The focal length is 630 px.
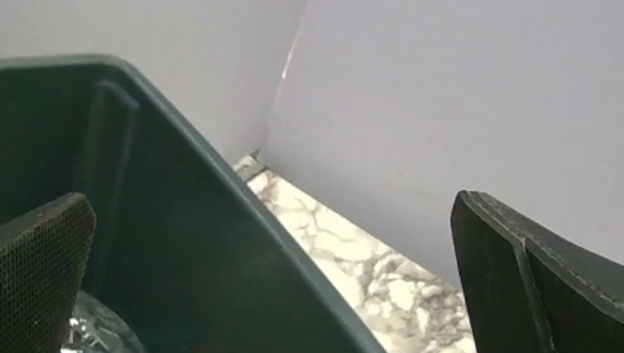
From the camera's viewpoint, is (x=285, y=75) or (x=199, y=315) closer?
(x=199, y=315)

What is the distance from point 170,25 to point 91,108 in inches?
8.71

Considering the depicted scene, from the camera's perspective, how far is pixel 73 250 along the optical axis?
139 millimetres

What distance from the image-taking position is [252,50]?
2.683 feet

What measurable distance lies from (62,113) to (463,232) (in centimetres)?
35.2

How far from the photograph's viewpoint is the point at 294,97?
37.97 inches

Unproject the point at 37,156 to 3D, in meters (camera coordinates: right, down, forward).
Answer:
(-0.191, -0.014, 0.435)

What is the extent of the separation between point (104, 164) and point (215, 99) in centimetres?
36.8

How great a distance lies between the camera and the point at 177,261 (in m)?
0.404

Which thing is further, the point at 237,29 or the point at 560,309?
the point at 237,29

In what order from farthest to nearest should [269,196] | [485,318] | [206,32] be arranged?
[269,196]
[206,32]
[485,318]

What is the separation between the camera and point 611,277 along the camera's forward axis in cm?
9.5

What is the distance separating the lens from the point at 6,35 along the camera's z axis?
1.480 feet

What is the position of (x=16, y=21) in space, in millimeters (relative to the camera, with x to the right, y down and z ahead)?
(-217, -114, 451)

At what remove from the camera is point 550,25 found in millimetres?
744

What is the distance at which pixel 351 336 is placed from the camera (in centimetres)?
29.8

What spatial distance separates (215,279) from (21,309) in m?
0.264

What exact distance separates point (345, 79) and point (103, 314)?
1.955 ft

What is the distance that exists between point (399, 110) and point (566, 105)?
0.220 metres

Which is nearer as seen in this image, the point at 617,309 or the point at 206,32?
the point at 617,309

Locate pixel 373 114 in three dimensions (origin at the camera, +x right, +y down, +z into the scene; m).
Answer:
(0.087, -0.091, 0.910)

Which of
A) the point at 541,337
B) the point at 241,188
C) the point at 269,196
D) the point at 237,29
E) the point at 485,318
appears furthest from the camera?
the point at 269,196

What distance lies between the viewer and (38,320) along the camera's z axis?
0.120m
